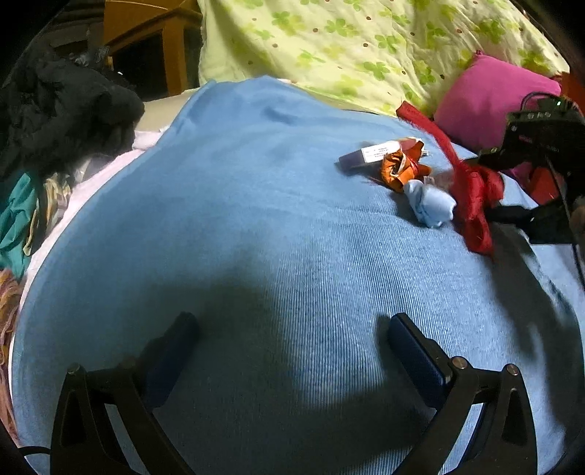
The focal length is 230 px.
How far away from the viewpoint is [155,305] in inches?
4.62

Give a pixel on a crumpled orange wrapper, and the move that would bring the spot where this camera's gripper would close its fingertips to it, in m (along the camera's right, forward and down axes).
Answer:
(399, 168), offset (0.107, 0.065, -0.117)

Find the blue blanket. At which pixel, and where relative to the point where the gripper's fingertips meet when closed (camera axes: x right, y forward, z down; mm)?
(256,183), offset (-35, 81, -101)

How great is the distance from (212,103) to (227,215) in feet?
1.294

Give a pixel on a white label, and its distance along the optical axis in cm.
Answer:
(366, 155), 19.6 cm

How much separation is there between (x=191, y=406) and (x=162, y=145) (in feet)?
1.383

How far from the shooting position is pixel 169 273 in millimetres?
134

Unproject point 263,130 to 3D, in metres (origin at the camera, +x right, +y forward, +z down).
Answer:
(-0.050, 0.344, -0.207)

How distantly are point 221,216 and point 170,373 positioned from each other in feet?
0.424

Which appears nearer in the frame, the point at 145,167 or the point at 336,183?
the point at 336,183

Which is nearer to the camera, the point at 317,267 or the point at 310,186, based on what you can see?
the point at 317,267

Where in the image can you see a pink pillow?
[486, 99]

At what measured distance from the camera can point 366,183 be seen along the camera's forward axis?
0.211 metres

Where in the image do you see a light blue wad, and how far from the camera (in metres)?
(431, 205), 0.140 metres

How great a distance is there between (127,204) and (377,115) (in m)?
0.585

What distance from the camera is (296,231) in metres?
0.163

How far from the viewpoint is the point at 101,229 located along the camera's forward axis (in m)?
0.169

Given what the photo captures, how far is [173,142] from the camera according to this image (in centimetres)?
34.1

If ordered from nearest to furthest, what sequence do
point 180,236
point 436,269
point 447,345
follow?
point 447,345
point 436,269
point 180,236

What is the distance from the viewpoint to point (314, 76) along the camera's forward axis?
0.563 m

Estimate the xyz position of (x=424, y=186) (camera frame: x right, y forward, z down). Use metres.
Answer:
(0.102, 0.147, -0.050)

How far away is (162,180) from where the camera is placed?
23.0 cm

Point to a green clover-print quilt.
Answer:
[347,44]
